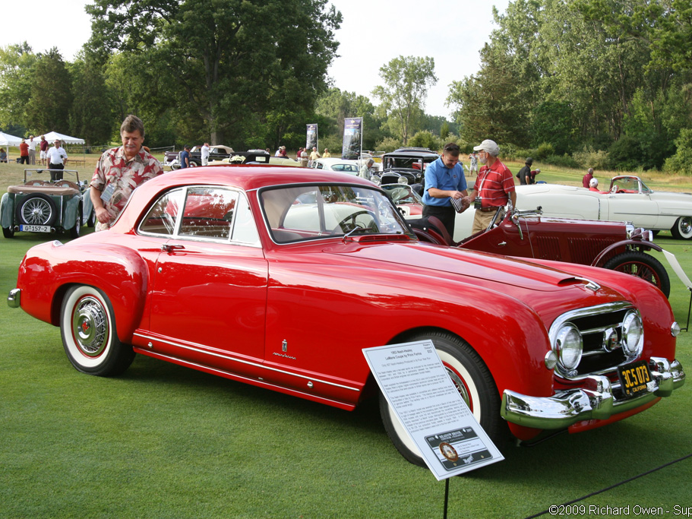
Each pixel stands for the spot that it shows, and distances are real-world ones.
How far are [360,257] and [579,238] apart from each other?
16.1 feet

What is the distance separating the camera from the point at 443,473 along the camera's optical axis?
2569mm

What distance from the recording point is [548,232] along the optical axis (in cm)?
808

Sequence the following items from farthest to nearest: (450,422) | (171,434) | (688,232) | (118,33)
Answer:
(118,33), (688,232), (171,434), (450,422)

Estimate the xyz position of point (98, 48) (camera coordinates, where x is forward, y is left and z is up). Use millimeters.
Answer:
(46360, 16792, 14325)

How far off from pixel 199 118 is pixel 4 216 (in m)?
46.3

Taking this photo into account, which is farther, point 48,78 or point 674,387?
point 48,78

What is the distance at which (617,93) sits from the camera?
65837 millimetres

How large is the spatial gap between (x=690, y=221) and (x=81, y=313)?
16620 mm

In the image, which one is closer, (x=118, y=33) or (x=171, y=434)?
(x=171, y=434)

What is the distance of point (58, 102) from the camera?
62434mm

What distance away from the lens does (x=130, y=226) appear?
4983 mm

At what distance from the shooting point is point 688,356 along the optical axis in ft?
19.5

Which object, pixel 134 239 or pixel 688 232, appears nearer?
pixel 134 239

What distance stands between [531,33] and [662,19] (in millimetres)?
43593

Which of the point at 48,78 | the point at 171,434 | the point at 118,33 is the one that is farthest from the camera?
the point at 48,78

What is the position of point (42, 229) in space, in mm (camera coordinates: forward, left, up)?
(13636, 6035, 605)

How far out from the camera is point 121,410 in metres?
4.28

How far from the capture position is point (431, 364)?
2.93 meters

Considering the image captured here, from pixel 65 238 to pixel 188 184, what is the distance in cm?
1123

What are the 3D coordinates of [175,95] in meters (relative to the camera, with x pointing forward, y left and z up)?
(48.80, 12.23, 11.74)

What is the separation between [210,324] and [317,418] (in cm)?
89

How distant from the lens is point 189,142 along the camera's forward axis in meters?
65.1
